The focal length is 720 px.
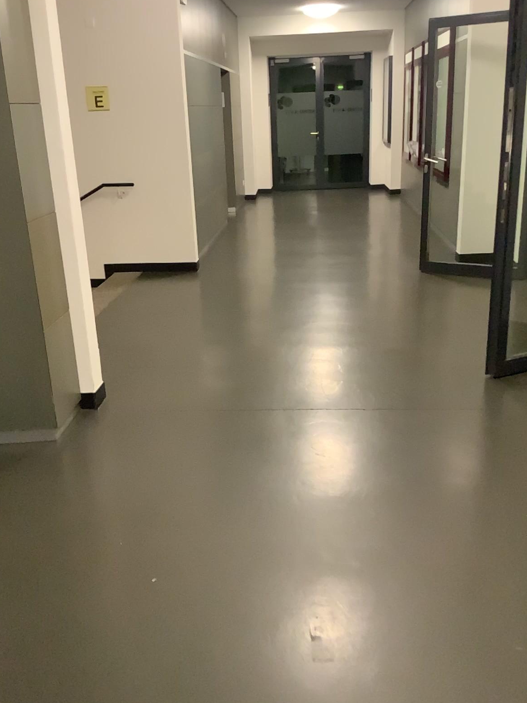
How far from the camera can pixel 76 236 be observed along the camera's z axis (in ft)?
12.2

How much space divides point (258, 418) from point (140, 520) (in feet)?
3.40

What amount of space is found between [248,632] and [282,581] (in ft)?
0.88

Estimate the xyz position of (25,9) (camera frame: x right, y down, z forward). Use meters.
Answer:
(-1.04, -1.49, 3.12)

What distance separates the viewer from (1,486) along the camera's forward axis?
3.15 metres

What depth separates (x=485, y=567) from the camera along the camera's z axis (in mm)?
2465

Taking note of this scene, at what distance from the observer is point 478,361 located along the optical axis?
435 cm

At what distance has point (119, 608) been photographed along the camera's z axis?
2341 millimetres

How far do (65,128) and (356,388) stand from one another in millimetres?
2060

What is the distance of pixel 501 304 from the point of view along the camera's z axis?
4.11 m

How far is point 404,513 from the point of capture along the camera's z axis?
9.20 feet

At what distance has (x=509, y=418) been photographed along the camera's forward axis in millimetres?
3578

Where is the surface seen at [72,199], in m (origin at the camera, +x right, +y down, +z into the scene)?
(-0.98, -0.78, 3.67)

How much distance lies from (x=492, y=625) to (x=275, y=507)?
38.3 inches

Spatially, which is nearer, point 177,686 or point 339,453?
point 177,686

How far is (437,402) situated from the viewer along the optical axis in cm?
380

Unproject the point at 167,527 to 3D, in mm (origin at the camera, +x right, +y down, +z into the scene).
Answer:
(-373, 681, 2783)

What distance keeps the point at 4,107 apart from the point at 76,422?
158 cm

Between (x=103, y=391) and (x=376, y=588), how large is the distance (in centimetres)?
222
